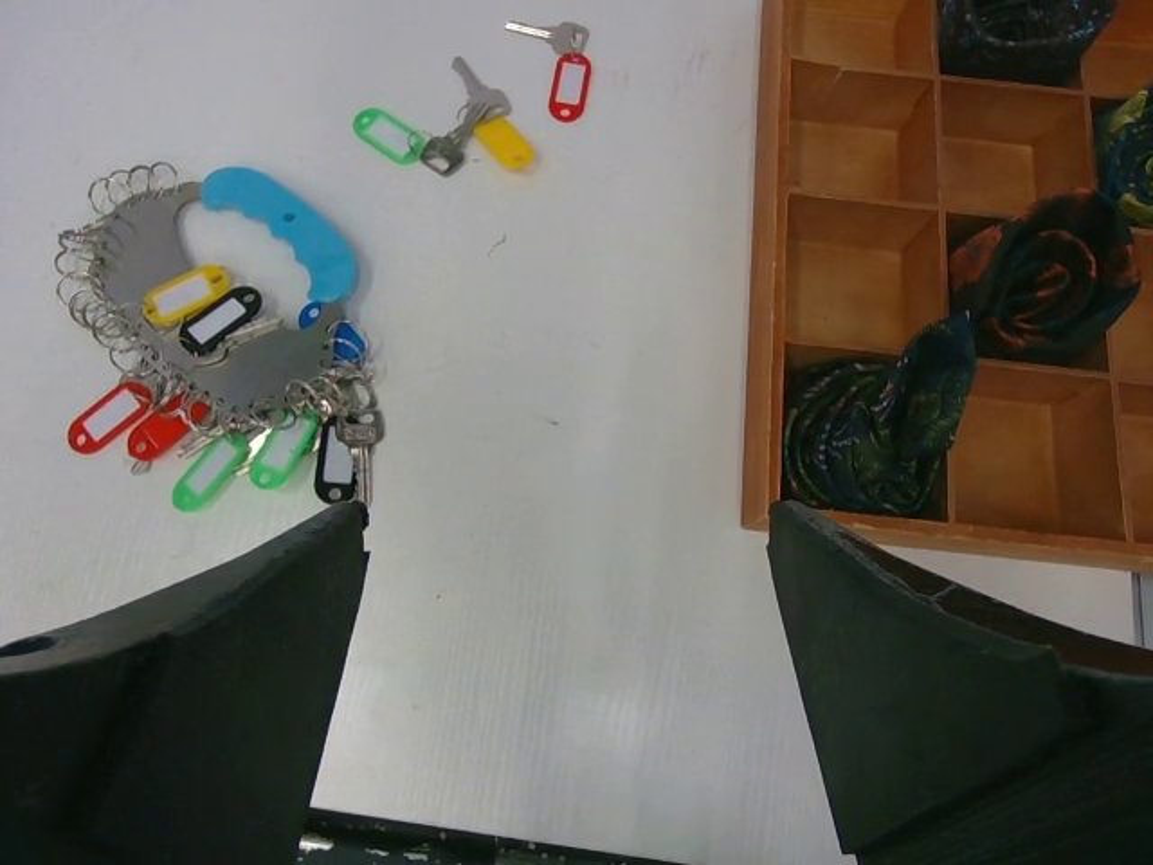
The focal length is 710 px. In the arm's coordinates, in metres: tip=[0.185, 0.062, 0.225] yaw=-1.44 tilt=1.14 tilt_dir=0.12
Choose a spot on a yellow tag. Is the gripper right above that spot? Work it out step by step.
Yellow tag: pixel (510, 148)
Going straight down, the gripper lands at: (566, 572)
Error right in the image ≈ -0.033 m
Error up in the image ≈ 0.243 m
Image right, in the arm's axes = (cos(yaw), sin(yaw)) = (cos(-1.44), sin(-1.44)) = (0.130, -0.991)
Image up, in the arm's axes = (-sin(yaw), cos(yaw)) = (0.991, 0.130)
Move = error right × image right + error up × image up = -0.033 × (0.130, -0.991) + 0.243 × (0.991, 0.130) = (0.237, 0.064) m
New position = tip + move = (0.185, 0.062) + (0.237, 0.064) = (0.422, 0.126) m
Length of the move = √(0.237² + 0.064²) = 0.245 m
Lined up (within 0.02 m)? 0.245 ≥ 0.02, so no
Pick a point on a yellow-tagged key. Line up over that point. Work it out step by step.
Yellow-tagged key: pixel (190, 292)
Going straight down, the gripper lands at: (566, 572)
Error right in the image ≈ -0.204 m
Error up in the image ≈ 0.149 m
Image right, in the arm's axes = (cos(yaw), sin(yaw)) = (cos(-1.44), sin(-1.44)) = (0.130, -0.991)
Image up, in the arm's axes = (-sin(yaw), cos(yaw)) = (0.991, 0.130)
Move = error right × image right + error up × image up = -0.204 × (0.130, -0.991) + 0.149 × (0.991, 0.130) = (0.121, 0.222) m
New position = tip + move = (0.185, 0.062) + (0.121, 0.222) = (0.306, 0.284) m
Length of the move = √(0.121² + 0.222²) = 0.253 m
Lined up before moving (within 0.02 m)? 0.253 ≥ 0.02, so no
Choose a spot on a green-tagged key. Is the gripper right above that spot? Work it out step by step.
Green-tagged key: pixel (274, 464)
Going straight down, the gripper lands at: (566, 572)
Error right in the image ≈ -0.149 m
Error up in the image ≈ 0.054 m
Image right, in the arm's axes = (cos(yaw), sin(yaw)) = (cos(-1.44), sin(-1.44)) = (0.130, -0.991)
Image up, in the arm's axes = (-sin(yaw), cos(yaw)) = (0.991, 0.130)
Move = error right × image right + error up × image up = -0.149 × (0.130, -0.991) + 0.054 × (0.991, 0.130) = (0.034, 0.155) m
New position = tip + move = (0.185, 0.062) + (0.034, 0.155) = (0.219, 0.217) m
Length of the move = √(0.034² + 0.155²) = 0.159 m
Lined up (within 0.02 m)? 0.159 ≥ 0.02, so no
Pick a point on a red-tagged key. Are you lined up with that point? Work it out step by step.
Red-tagged key: pixel (127, 404)
Going straight down, the gripper lands at: (566, 572)
Error right in the image ≈ -0.235 m
Error up in the image ≈ 0.088 m
Image right, in the arm's axes = (cos(yaw), sin(yaw)) = (cos(-1.44), sin(-1.44)) = (0.130, -0.991)
Image up, in the arm's axes = (-sin(yaw), cos(yaw)) = (0.991, 0.130)
Move = error right × image right + error up × image up = -0.235 × (0.130, -0.991) + 0.088 × (0.991, 0.130) = (0.057, 0.244) m
New position = tip + move = (0.185, 0.062) + (0.057, 0.244) = (0.242, 0.306) m
Length of the move = √(0.057² + 0.244²) = 0.251 m
Lined up (within 0.02 m)? 0.251 ≥ 0.02, so no
